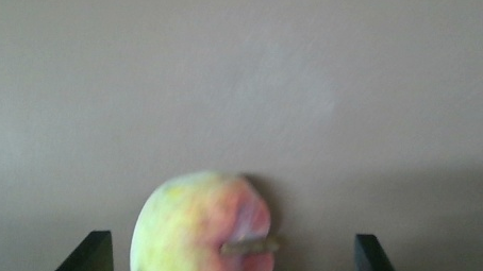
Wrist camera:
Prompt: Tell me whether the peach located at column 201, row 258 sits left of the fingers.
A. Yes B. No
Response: A.

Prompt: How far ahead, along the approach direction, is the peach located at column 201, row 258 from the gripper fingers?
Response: 26mm.

